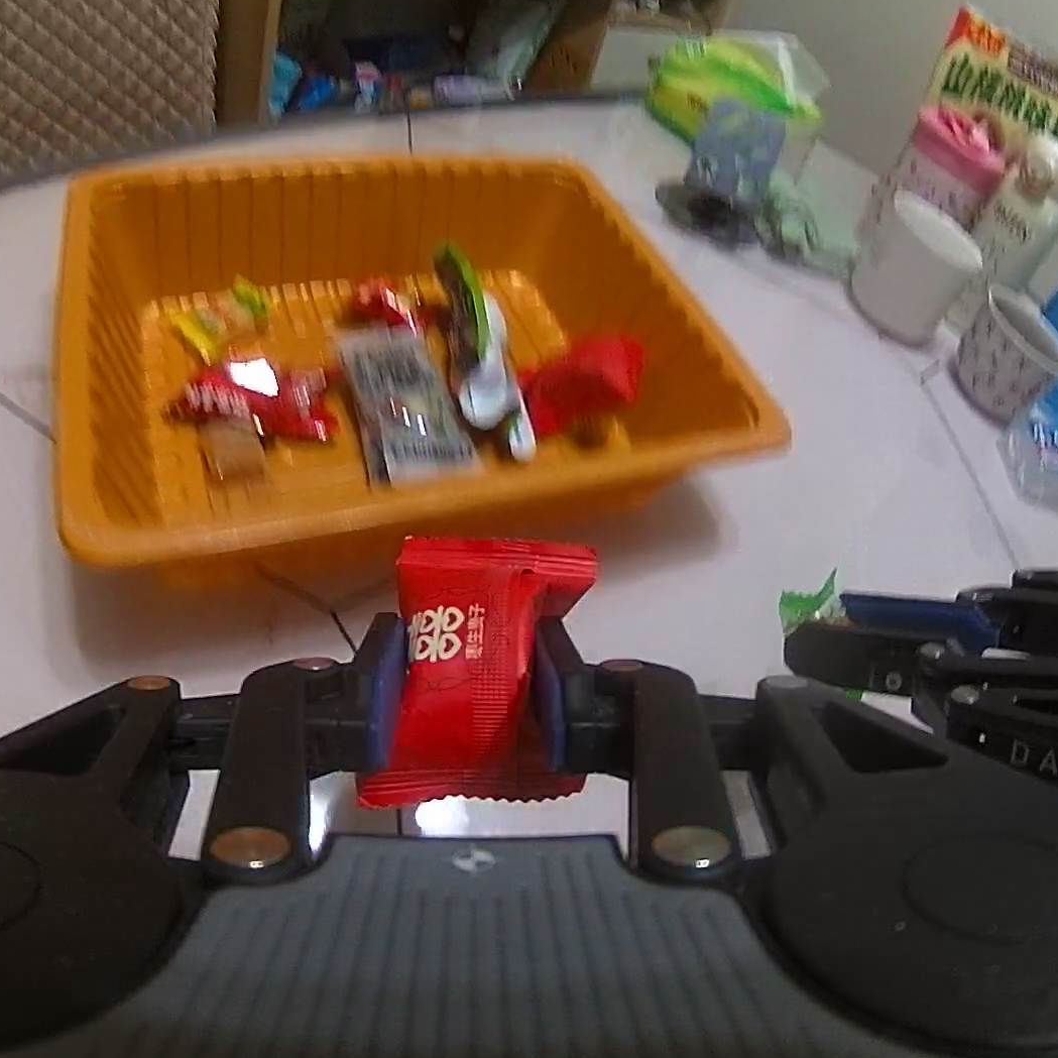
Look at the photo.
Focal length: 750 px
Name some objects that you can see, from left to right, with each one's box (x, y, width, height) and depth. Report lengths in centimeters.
orange plastic basket: [55, 157, 735, 412], 40.6 cm
yellow candy wrapper: [170, 275, 99, 91], 33.4 cm
green tissue pack: [645, 32, 183, 146], 57.1 cm
white cup: [849, 191, 134, 154], 46.1 cm
pink lidded jar: [856, 107, 150, 134], 49.3 cm

